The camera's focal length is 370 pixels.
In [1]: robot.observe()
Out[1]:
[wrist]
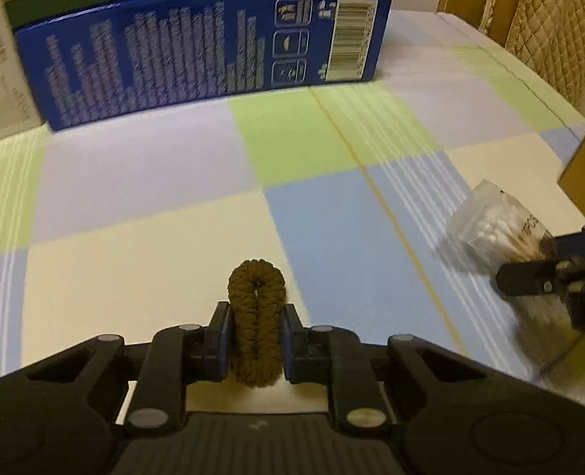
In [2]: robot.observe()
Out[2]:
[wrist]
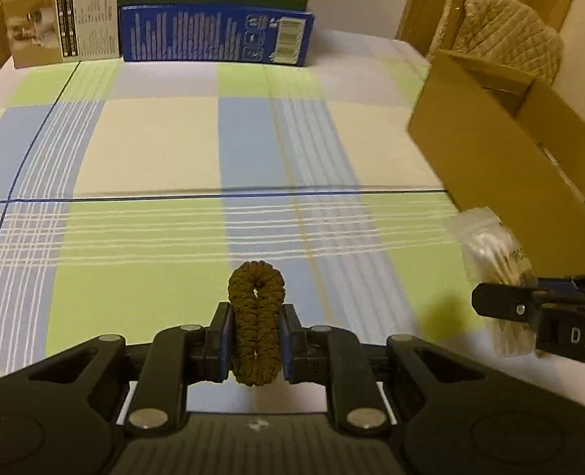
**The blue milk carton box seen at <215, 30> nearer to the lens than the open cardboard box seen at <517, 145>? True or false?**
False.

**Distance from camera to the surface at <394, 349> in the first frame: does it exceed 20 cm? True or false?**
False.

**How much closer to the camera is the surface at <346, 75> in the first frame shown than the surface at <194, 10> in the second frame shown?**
13.7 cm.

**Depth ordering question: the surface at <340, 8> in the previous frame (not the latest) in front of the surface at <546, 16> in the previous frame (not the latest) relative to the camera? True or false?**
True.

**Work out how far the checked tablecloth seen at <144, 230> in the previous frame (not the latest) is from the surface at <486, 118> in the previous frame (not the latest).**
30.5 cm.

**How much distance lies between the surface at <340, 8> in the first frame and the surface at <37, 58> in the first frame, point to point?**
22.1 cm.

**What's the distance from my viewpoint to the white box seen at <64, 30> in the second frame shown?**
40.1 cm.

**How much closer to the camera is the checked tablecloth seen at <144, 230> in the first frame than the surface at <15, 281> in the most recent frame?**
4.8 cm.

